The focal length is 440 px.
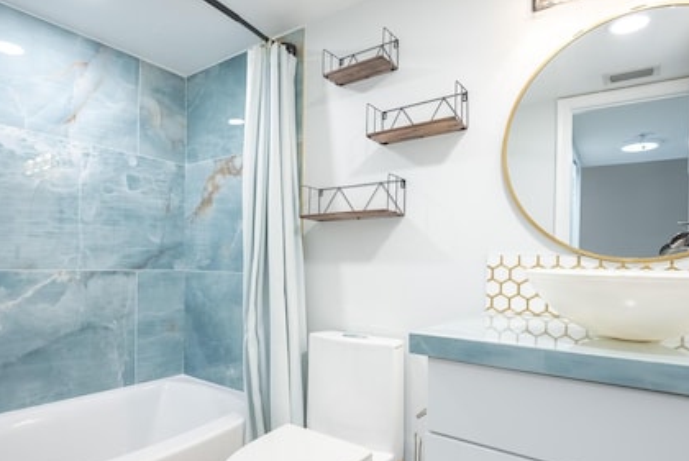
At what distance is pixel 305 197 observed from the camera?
2192 millimetres

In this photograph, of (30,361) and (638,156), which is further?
(30,361)

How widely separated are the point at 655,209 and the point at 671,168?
0.13m

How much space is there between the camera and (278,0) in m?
2.06

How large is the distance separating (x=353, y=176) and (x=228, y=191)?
806 millimetres

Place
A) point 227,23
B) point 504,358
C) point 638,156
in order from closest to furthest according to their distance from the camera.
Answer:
point 504,358
point 638,156
point 227,23

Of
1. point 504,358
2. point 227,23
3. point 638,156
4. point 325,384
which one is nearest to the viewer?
point 504,358

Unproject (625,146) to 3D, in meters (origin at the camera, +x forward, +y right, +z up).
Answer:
(1.52, 0.90, 0.26)

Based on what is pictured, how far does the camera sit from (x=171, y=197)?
258 cm

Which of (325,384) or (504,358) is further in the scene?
(325,384)

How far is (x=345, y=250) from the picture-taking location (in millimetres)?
2039

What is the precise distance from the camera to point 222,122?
99.3 inches

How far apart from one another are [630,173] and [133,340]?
2.38 meters

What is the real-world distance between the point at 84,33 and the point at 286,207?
141cm

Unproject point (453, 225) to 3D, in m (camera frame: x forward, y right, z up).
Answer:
(1.76, 0.42, 0.01)

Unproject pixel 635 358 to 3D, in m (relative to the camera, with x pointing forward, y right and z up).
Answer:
(0.91, 0.58, -0.26)

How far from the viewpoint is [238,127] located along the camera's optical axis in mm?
2463

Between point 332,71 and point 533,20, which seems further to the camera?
point 332,71

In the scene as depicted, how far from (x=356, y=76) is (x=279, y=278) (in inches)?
37.4

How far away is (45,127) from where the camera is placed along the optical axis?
6.66ft

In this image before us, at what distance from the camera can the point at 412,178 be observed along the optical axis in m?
1.88

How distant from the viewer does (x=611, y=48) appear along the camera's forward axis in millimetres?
1557

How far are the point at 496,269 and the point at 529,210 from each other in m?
0.24
